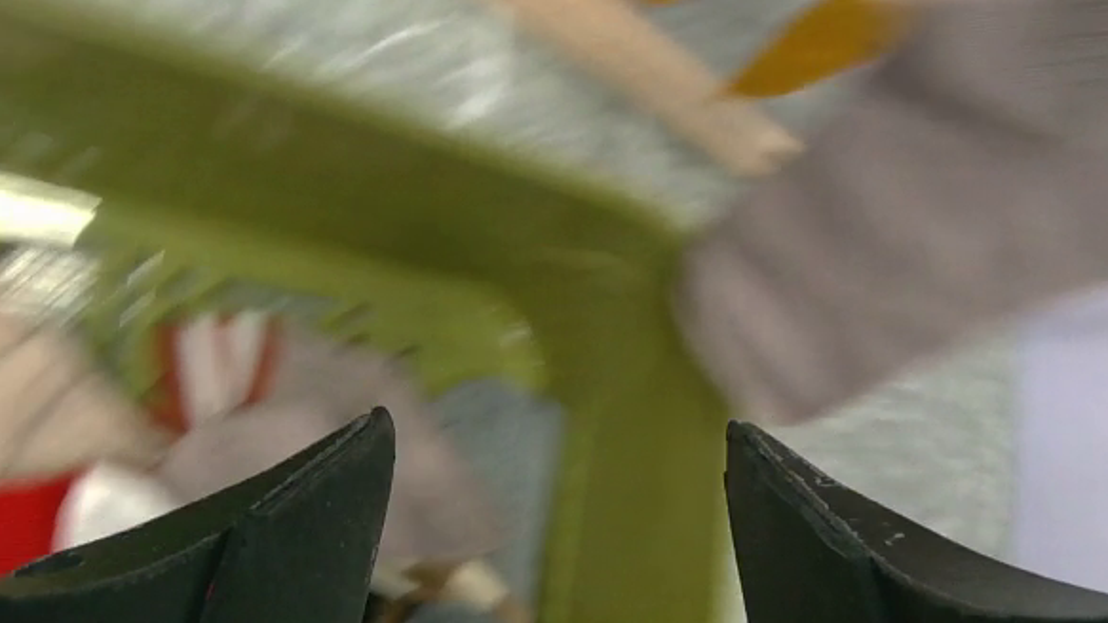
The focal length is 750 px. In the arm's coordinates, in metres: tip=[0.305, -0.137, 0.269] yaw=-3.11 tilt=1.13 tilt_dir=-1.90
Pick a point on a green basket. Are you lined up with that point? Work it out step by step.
Green basket: pixel (483, 261)
Going straight down, the gripper lands at: (258, 432)
Offset right in the image ≈ 0.083 m
Offset up in the image ≈ 0.082 m
Image right, in the arm's axes = (cos(yaw), sin(yaw)) = (cos(-3.11), sin(-3.11)) = (-1.000, -0.032)
Image up, in the arm's axes = (-sin(yaw), cos(yaw)) = (0.032, -1.000)
Move = offset right × image right + offset up × image up = 0.083 × (-1.000, -0.032) + 0.082 × (0.032, -1.000) = (-0.080, -0.085) m
Target = tip + move = (0.305, -0.137) + (-0.080, -0.085) = (0.225, -0.222) m
Length of the move = √((-0.080)² + (-0.085)²) = 0.117 m
Lined up (within 0.02 m)? 0.117 ≥ 0.02, so no
